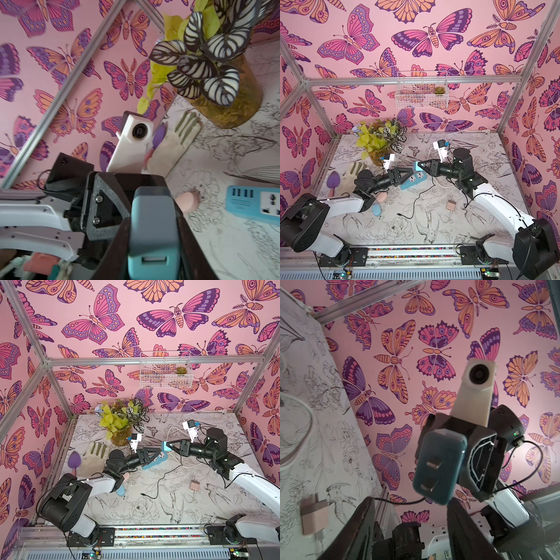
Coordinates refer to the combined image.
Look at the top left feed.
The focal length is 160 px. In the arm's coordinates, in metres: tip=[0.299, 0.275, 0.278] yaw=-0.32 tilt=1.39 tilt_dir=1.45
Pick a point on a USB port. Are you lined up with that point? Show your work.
USB port: at (152, 259)
Going straight down, the gripper lands at: (154, 227)
Error right in the picture ≈ 0.008 m
Error up in the picture ≈ -0.017 m
Picture right, in the arm's axes = (cos(yaw), sin(yaw)) = (cos(-0.32), sin(-0.32)) = (0.949, -0.315)
Picture up, in the arm's axes = (-sin(yaw), cos(yaw)) = (0.315, 0.949)
Move = error right × picture right + error up × picture up = 0.008 × (0.949, -0.315) + (-0.017) × (0.315, 0.949) = (0.002, -0.019) m
Target = tip + move = (0.299, 0.275) + (0.002, -0.019) = (0.301, 0.256) m
Distance to move = √(0.002² + (-0.019)²) = 0.019 m
Lined up (within 0.02 m)? 0.019 < 0.02, so yes
